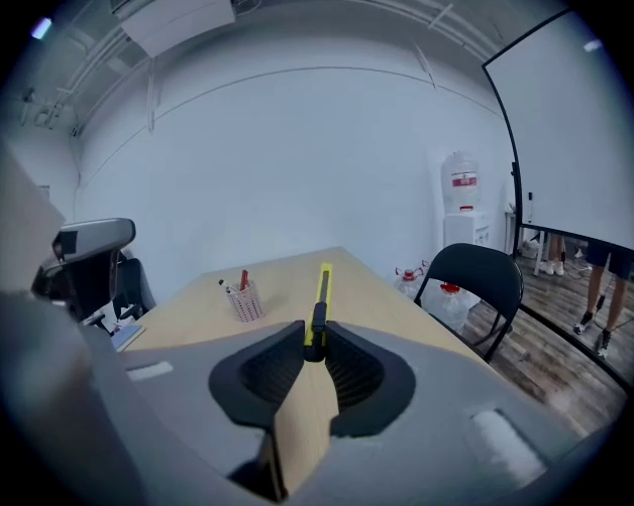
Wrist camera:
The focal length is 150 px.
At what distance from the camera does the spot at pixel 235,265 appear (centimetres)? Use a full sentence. Seen from the camera, the spot at pixel 235,265 lies at a depth of 96 centimetres.
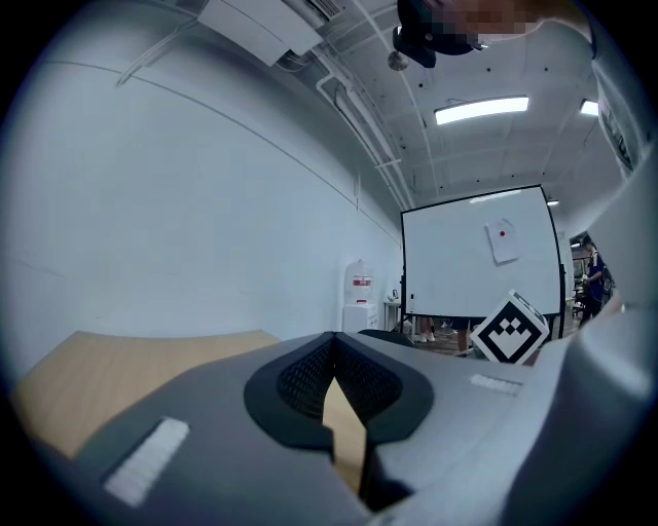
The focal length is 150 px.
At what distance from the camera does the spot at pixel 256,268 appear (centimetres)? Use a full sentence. Seen from the camera, the spot at pixel 256,268 lies at a depth of 89 centimetres.
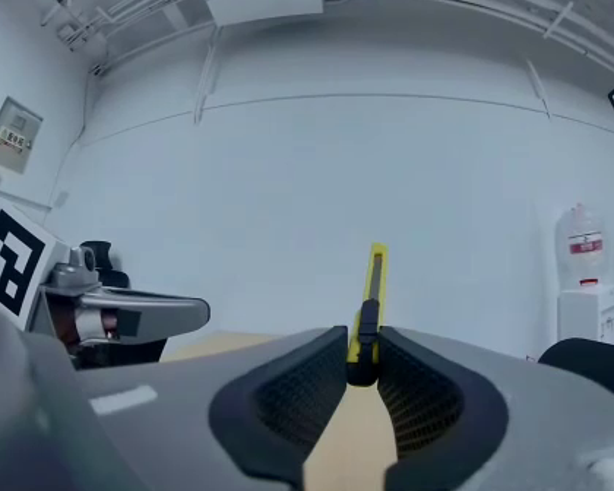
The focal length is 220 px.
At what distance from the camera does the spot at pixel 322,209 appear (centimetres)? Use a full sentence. Seen from the camera, the spot at pixel 322,209 lies at a depth of 108 centimetres.
